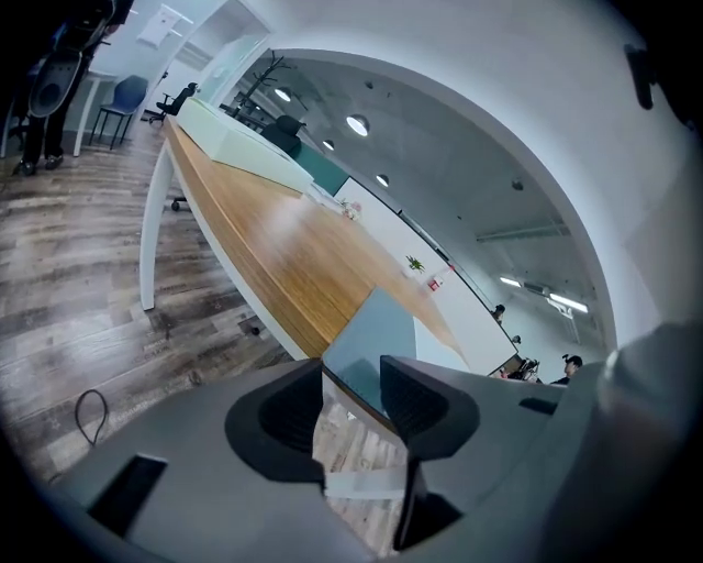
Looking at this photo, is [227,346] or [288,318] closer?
[288,318]

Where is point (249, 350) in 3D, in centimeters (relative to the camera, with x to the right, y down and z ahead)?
(-50.5, 36.7, 73.5)

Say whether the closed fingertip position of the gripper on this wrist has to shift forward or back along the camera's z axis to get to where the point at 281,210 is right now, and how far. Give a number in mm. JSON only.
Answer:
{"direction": "forward", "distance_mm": 116}

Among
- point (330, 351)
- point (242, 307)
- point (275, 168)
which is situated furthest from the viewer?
point (242, 307)

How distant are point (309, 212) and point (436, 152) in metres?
4.663

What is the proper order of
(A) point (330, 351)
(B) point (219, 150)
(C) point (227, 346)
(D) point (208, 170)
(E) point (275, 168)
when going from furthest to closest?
(C) point (227, 346)
(E) point (275, 168)
(B) point (219, 150)
(D) point (208, 170)
(A) point (330, 351)

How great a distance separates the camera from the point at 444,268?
94.4cm

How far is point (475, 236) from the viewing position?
499.5 centimetres

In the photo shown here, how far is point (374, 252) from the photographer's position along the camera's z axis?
0.553 metres

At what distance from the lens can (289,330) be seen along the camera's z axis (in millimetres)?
113

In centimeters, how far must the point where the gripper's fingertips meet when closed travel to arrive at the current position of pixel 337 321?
3.1

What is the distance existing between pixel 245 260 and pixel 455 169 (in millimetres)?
4910

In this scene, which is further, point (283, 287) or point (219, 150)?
point (219, 150)

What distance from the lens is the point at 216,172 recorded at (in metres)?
0.163

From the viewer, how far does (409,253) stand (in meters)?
1.002

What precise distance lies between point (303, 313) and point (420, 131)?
474.6 cm

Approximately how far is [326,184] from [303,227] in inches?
43.35

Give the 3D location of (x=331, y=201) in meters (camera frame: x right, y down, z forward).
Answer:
(-0.070, -0.300, 0.614)

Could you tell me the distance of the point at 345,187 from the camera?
3.479 feet

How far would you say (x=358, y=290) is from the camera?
8.10 inches

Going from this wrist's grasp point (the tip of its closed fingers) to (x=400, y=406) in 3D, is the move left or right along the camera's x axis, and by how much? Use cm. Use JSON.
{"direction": "right", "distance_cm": 1.9}

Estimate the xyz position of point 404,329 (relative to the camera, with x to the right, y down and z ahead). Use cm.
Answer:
(7.0, 6.5, 20.0)

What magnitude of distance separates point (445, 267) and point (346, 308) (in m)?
0.994

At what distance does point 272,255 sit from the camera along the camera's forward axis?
0.428ft

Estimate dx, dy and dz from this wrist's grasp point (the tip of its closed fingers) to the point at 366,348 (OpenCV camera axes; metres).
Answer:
(0.006, 0.003, 0.019)

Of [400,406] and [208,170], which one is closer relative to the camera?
[400,406]

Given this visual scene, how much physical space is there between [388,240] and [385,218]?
143 millimetres
